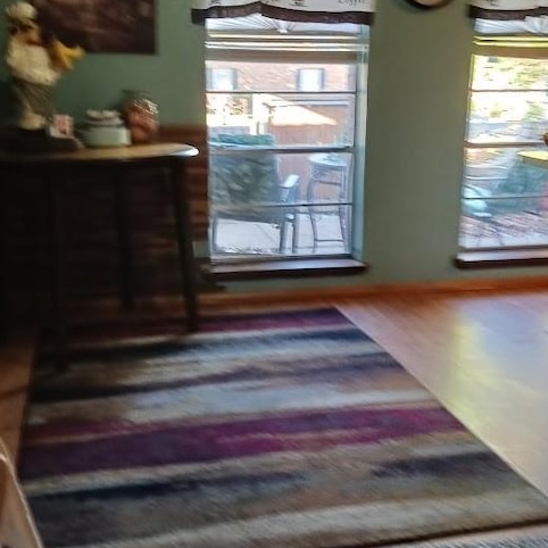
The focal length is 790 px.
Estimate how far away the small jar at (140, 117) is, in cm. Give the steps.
Opposite edges: (137, 91), (137, 144)
Real span ~ 24.8 cm
Apparent span = 144 - 91 = 53 px
Depth = focal length * real span / apparent span = 790 * 24.8 / 53 = 369.7 cm
